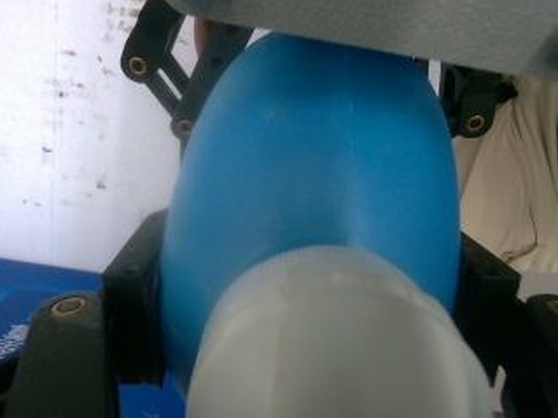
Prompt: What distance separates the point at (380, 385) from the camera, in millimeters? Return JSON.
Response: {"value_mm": 48}

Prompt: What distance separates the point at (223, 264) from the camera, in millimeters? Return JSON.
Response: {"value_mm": 70}

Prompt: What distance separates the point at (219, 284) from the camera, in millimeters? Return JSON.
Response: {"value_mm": 69}

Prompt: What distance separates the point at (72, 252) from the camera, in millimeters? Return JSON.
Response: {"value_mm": 316}

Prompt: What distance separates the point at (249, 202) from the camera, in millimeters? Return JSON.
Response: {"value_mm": 69}

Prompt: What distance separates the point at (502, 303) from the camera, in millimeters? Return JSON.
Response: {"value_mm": 78}

